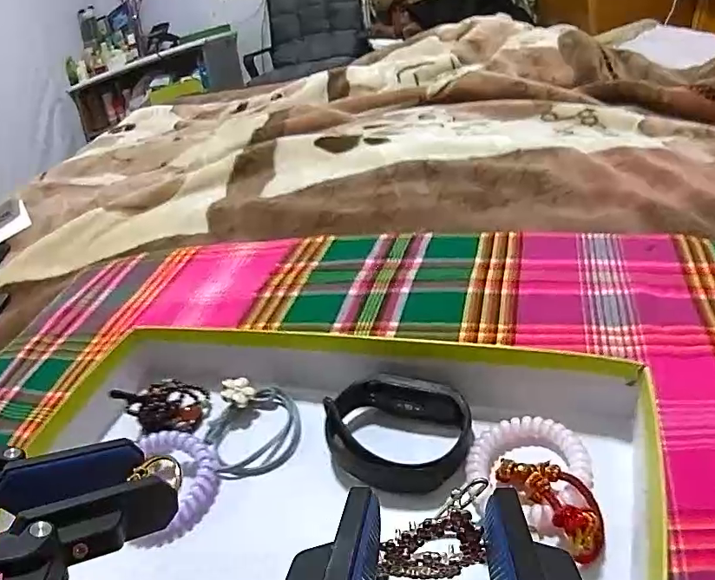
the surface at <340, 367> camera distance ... 257mm
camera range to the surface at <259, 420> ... 259mm
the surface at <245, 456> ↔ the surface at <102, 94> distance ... 2626mm
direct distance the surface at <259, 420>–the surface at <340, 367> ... 49mm
